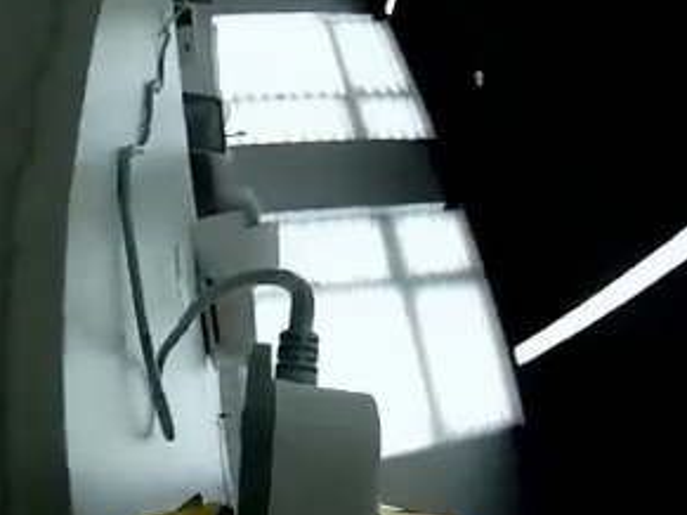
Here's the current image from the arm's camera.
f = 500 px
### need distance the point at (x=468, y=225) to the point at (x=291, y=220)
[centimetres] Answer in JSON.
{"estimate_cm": 129}

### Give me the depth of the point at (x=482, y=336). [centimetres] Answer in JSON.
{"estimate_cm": 313}

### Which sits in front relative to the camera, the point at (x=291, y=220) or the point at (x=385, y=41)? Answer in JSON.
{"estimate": "point at (x=291, y=220)"}

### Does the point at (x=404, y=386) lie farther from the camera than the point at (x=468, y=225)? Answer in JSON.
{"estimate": false}

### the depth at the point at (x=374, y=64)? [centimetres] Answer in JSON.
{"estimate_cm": 431}

